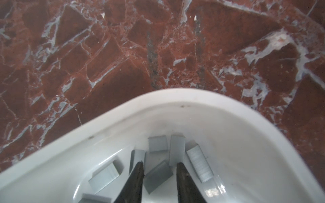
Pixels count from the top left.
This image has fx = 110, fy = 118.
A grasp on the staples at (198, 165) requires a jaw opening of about 12 mm.
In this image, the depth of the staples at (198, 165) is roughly 98 mm.
